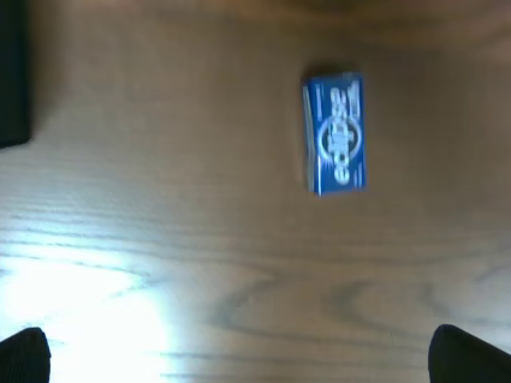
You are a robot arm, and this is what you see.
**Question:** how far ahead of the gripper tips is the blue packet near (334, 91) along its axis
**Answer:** ~0.190 m

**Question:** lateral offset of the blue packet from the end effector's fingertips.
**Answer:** 0.064 m right

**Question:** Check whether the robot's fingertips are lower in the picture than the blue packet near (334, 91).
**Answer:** yes

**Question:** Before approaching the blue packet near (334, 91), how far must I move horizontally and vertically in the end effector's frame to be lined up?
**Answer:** 0.064 m right and 0.039 m up

